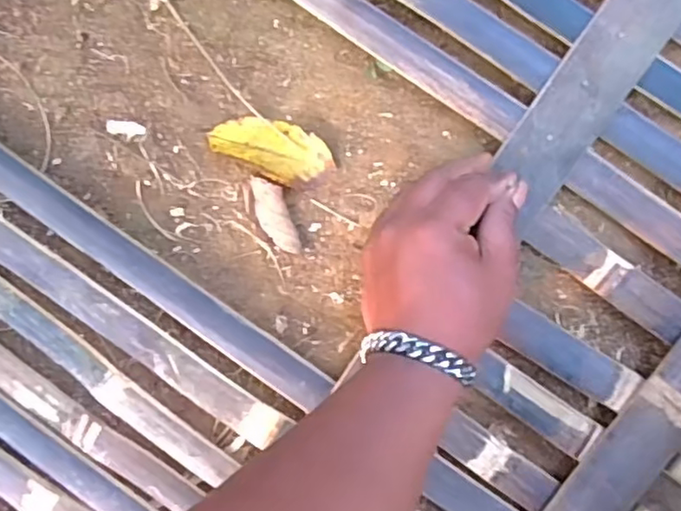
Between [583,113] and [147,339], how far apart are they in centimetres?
32.3

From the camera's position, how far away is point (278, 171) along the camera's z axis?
43.6 cm

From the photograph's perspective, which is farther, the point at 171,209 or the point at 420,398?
the point at 171,209

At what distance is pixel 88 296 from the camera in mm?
440

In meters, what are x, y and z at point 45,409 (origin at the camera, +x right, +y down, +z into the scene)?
(-0.210, 0.109, 0.450)

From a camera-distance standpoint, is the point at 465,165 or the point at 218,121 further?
the point at 218,121

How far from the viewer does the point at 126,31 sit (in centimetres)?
45.4

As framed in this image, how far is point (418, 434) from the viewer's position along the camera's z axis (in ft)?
1.022

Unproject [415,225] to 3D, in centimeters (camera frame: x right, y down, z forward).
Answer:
(4.1, -1.6, 34.6)

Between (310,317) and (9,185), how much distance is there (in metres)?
0.233

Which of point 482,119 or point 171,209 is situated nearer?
point 482,119

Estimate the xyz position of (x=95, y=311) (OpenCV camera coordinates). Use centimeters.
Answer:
(-17.0, 3.9, 43.9)

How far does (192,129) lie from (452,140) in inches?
7.17

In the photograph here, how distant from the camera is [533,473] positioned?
1.371ft

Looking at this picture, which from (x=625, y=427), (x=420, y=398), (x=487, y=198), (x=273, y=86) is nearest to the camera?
(x=420, y=398)

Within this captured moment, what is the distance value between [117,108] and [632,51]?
347 mm

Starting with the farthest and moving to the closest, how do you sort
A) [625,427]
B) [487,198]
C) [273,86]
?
[273,86] → [625,427] → [487,198]

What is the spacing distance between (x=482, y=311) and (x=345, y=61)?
0.654 ft

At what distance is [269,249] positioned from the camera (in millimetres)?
444

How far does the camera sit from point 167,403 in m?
0.456

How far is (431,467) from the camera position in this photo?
1.414 feet

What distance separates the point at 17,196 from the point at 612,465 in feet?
1.451

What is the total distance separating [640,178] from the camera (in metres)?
0.412
